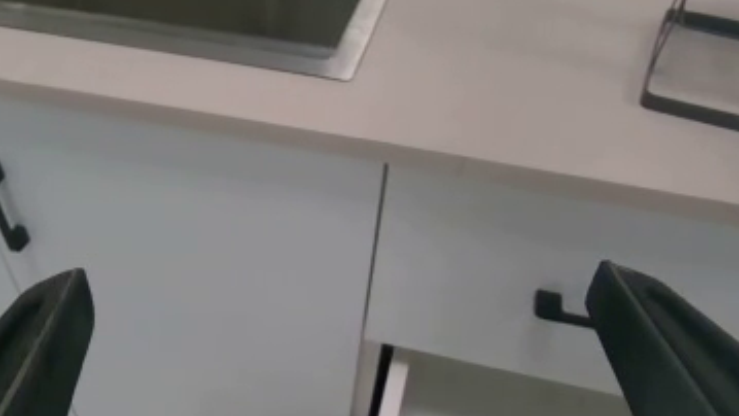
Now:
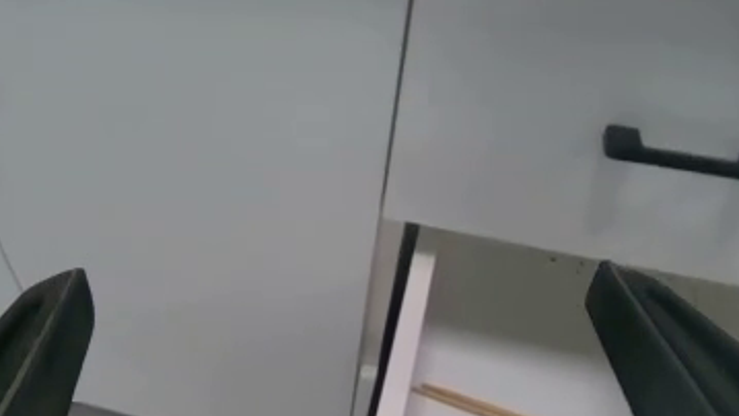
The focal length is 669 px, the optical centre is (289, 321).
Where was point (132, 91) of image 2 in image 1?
[161, 242]
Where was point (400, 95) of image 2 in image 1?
[378, 260]
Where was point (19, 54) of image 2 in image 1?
[68, 211]
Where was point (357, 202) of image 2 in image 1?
[344, 327]
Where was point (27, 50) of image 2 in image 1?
[75, 209]
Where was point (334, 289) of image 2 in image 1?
[326, 385]
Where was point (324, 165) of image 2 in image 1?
[317, 301]
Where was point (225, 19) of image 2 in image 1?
[239, 202]
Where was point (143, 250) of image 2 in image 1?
[164, 348]
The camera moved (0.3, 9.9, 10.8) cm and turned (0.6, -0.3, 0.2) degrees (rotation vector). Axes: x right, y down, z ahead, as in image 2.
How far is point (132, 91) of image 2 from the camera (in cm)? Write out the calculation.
Same point in image 1: (161, 242)
Lens distortion: small
Corrected for the turn = (161, 242) rotated by (-0.6, 0.3, -0.2) degrees = (165, 250)
Shift in y = 250 − 91 = 159 px
Pixels from centre = 250 − 321 = -71 px
Depth = (focal length × move down − pixels from centre × move ahead) ÷ shift = (669 × 9.9 − (-71) × 10.8) ÷ 159 = (6623.1 − (-766.8)) ÷ 159 = 7389.9 ÷ 159 = 46.5 cm
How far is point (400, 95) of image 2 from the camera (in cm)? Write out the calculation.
Same point in image 1: (378, 260)
Lens distortion: small
Corrected for the turn = (378, 260) rotated by (-0.6, 0.3, -0.2) degrees = (381, 267)
Shift in y = 267 − 95 = 172 px
Pixels from centre = 267 − 321 = -54 px
Depth = (focal length × move down − pixels from centre × move ahead) ÷ shift = (669 × 9.9 − (-54) × 10.8) ÷ 172 = (6623.1 − (-583.2)) ÷ 172 = 7206.3 ÷ 172 = 41.9 cm
